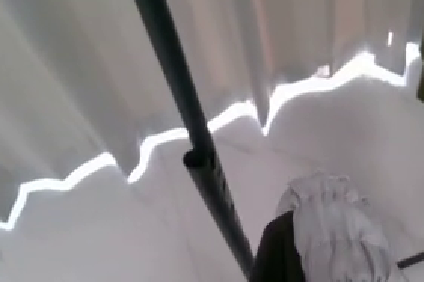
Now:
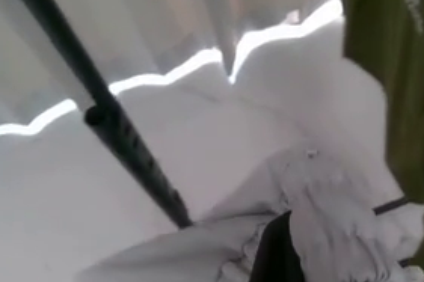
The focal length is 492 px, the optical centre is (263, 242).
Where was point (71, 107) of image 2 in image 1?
[108, 162]
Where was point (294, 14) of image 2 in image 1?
[325, 68]
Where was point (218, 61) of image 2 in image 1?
[251, 113]
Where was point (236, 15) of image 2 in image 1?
[270, 69]
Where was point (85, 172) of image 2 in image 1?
[121, 224]
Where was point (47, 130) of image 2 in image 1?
[82, 185]
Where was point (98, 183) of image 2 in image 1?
[134, 234]
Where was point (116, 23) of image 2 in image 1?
[157, 80]
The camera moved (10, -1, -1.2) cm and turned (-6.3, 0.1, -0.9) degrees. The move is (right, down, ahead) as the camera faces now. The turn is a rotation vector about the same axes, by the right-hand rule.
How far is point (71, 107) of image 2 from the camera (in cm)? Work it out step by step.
Same point in image 1: (108, 162)
Lens distortion: small
Corrected for the turn = (108, 162) rotated by (6.3, -0.1, 0.9) degrees = (105, 103)
Disparity in x = 105 - 71 = 34 px
Pixels from centre = 105 - 263 = -158 px
Depth = (focal length * move right - pixels from centre * move ahead) / disparity = (492 * 10 - (-158) * (-1.2)) / 34 = (4920 - 189.6) / 34 = 4730.4 / 34 = 139.1 cm
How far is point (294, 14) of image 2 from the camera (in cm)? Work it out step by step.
Same point in image 1: (325, 68)
Lens distortion: small
Corrected for the turn = (325, 68) rotated by (6.3, -0.1, 0.9) degrees = (330, 6)
Disparity in x = 330 - 294 = 36 px
Pixels from centre = 330 - 263 = 67 px
Depth = (focal length * move right - pixels from centre * move ahead) / disparity = (492 * 10 - 67 * (-1.2)) / 36 = (4920 - (-80.4)) / 36 = 5000.4 / 36 = 138.9 cm
